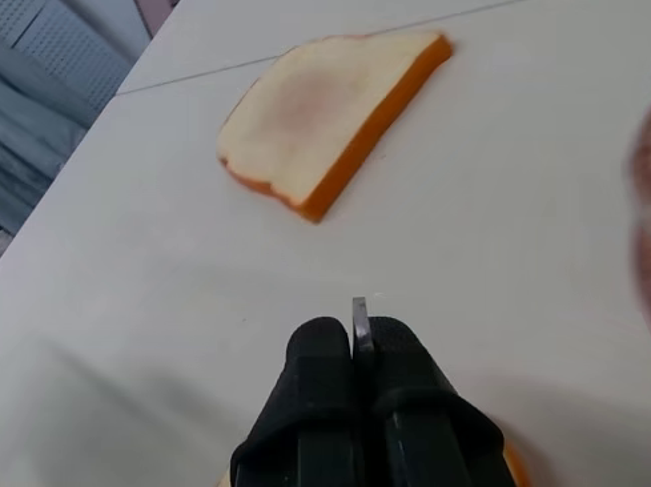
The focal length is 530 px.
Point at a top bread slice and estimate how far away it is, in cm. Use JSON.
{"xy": [308, 123], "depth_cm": 30.2}
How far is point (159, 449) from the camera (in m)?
0.26
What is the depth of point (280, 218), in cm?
29.2
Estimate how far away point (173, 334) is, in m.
0.30
